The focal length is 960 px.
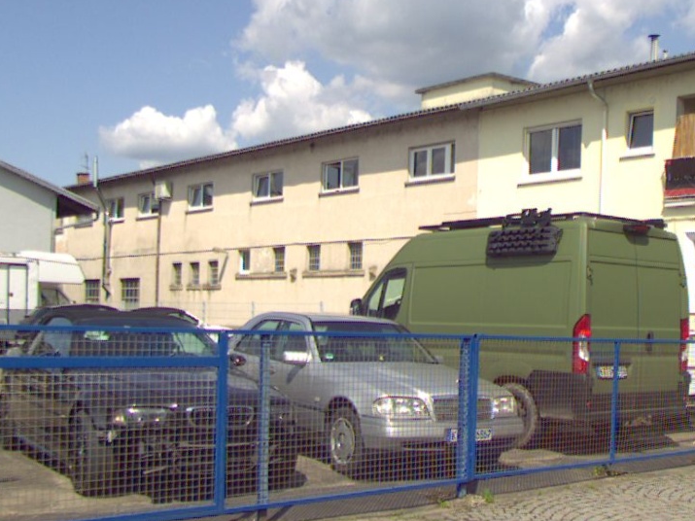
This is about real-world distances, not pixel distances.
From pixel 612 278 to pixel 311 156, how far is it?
23160 mm

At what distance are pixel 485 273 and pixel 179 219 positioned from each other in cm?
2955

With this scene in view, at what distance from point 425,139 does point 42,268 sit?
1161cm

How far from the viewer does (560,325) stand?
10147 millimetres

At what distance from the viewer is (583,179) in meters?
24.0

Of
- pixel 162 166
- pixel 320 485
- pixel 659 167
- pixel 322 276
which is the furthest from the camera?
pixel 162 166

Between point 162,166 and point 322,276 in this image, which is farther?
point 162,166

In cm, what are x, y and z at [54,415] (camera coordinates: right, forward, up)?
(-163, 536, -83)

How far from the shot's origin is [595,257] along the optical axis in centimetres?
1024

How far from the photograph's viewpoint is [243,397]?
6.39 m

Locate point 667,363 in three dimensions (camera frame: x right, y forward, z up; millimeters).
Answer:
(3662, 10905, -1126)

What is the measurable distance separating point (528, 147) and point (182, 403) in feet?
67.2

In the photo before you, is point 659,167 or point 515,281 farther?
point 659,167

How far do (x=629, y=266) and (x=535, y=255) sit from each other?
103cm

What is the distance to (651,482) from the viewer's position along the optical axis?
8510mm

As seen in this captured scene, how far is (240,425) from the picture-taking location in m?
7.20

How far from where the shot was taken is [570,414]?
10.2m

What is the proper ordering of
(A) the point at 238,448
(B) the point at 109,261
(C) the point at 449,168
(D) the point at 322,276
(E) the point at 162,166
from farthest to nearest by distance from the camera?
(B) the point at 109,261, (E) the point at 162,166, (D) the point at 322,276, (C) the point at 449,168, (A) the point at 238,448

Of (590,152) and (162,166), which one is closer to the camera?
(590,152)

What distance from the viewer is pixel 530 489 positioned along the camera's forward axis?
315 inches

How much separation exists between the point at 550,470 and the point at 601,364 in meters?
1.10

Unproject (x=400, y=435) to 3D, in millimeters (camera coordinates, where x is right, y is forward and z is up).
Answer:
(405, 7190, -1275)

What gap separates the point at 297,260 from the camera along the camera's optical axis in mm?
33160
